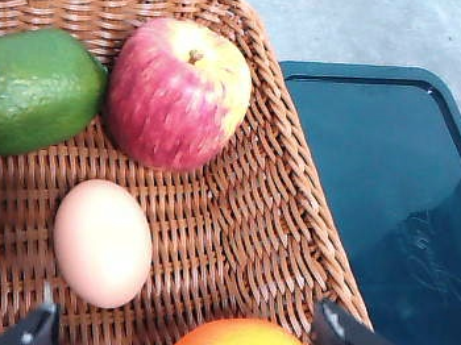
<question>What's the distance from my viewpoint to the basket? Round it.</question>
<answer>Looks like 32 centimeters.</answer>
<question>To grasp the red-yellow apple @ x=179, y=84, what opening width is needed? Round it.</question>
<answer>It's about 7 centimeters across.</answer>
